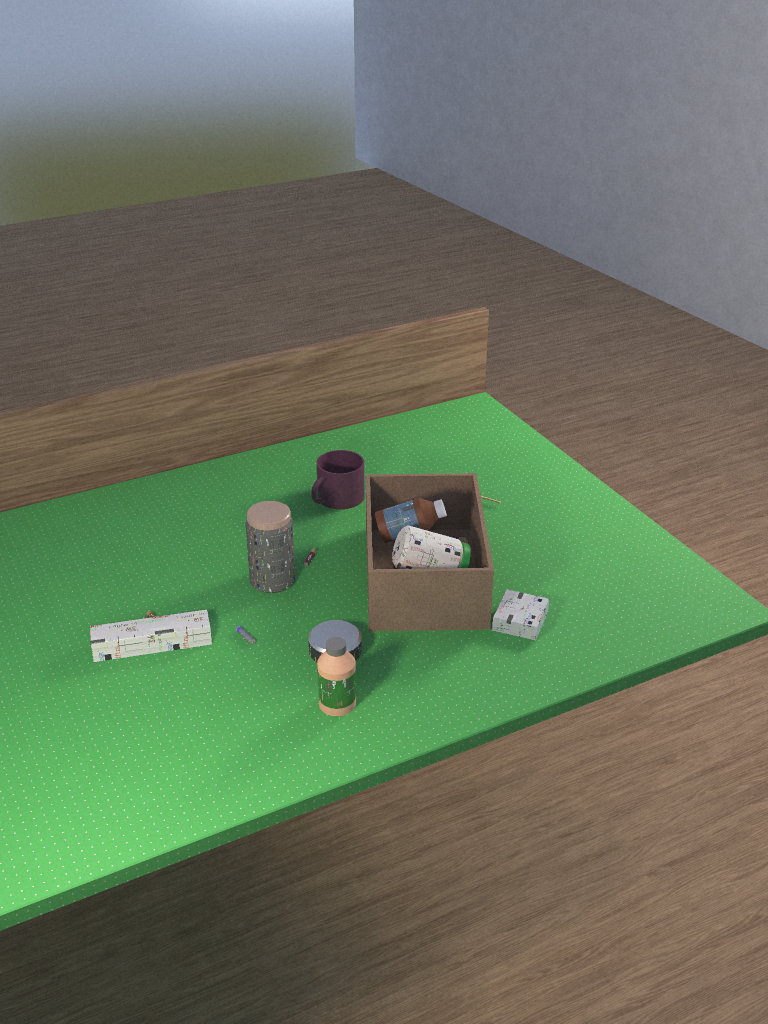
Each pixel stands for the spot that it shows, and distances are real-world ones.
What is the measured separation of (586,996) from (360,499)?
1.054 metres

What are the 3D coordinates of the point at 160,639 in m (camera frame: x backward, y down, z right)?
(-1.868, 0.203, -0.356)

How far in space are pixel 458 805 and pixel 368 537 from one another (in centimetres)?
98.2

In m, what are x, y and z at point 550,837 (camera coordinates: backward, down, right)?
(-2.597, 0.720, 0.368)

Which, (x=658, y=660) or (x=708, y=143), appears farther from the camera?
(x=708, y=143)

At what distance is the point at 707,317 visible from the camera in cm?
494.5

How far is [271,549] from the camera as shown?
6.428 feet

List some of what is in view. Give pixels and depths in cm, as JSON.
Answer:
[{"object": "box", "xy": [150, 635], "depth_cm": 185.9}, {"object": "jar", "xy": [270, 546], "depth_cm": 195.6}]

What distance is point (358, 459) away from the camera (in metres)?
2.261

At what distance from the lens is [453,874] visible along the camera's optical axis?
2511 millimetres

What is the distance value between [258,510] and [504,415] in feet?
2.570

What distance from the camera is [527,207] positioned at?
5731 mm

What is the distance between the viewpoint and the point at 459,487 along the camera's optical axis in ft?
6.977

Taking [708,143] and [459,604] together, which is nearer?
[459,604]

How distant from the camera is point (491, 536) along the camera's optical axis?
216.3 centimetres

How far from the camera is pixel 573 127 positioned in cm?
529.1

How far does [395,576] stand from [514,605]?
0.710 feet

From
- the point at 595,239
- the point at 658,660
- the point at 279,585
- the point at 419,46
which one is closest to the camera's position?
the point at 658,660
